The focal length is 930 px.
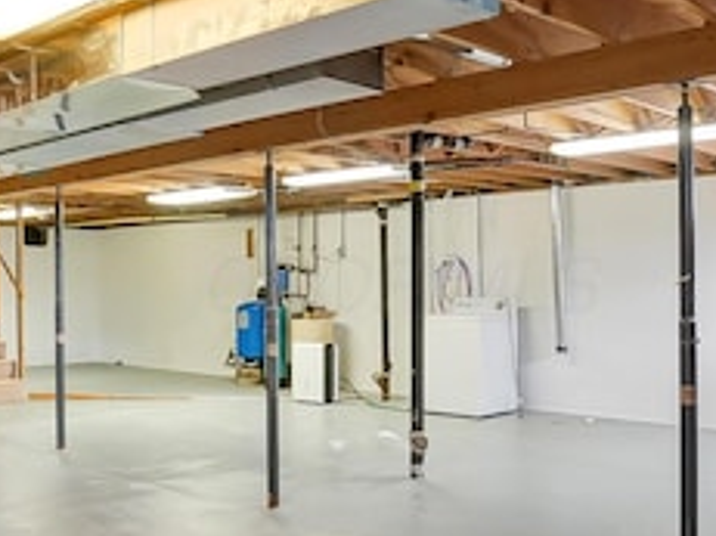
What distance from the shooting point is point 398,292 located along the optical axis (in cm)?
1025

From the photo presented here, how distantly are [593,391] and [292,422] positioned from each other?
109 inches

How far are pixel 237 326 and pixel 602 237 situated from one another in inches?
208

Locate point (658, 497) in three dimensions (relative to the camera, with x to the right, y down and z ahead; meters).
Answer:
(1.76, 1.34, 5.32)

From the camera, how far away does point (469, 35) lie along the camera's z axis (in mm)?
3836

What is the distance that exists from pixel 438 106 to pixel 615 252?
4614 mm

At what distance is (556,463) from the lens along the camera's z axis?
6328 mm

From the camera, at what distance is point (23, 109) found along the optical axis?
419 centimetres

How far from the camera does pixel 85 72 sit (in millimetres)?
3805

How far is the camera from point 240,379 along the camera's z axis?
11.6m

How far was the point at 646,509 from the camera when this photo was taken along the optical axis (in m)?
5.04

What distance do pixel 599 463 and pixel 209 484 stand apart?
264 cm

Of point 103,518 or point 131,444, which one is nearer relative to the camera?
point 103,518

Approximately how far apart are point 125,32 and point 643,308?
584 centimetres

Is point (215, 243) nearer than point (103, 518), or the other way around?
point (103, 518)

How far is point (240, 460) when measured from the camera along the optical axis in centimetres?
660

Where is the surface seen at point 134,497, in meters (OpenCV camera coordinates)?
(-1.30, 1.35, 5.52)

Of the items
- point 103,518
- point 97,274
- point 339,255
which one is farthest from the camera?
point 97,274

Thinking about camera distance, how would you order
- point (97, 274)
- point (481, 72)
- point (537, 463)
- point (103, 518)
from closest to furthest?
point (481, 72) < point (103, 518) < point (537, 463) < point (97, 274)

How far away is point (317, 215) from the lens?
11252 mm

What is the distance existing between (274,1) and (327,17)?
10.5 inches

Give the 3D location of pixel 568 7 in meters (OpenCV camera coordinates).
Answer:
(0.78, -0.95, 3.38)

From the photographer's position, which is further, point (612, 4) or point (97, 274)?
point (97, 274)
